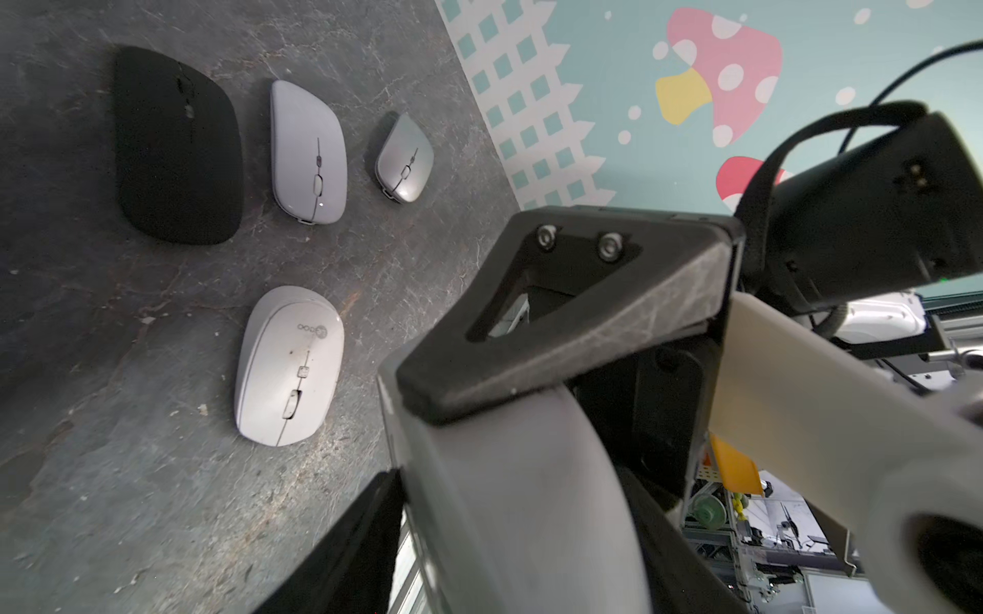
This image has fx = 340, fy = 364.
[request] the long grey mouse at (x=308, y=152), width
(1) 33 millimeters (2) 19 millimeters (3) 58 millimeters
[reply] (3)
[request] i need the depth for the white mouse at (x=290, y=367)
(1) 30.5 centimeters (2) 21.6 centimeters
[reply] (2)
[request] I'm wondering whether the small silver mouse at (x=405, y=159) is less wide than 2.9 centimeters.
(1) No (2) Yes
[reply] (1)
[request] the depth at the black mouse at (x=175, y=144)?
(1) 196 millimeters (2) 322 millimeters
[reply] (1)
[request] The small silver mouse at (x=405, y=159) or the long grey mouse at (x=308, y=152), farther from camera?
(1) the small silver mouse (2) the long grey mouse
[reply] (1)
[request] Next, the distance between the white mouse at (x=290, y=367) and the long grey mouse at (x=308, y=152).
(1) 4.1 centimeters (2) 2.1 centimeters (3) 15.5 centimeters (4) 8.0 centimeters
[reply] (3)
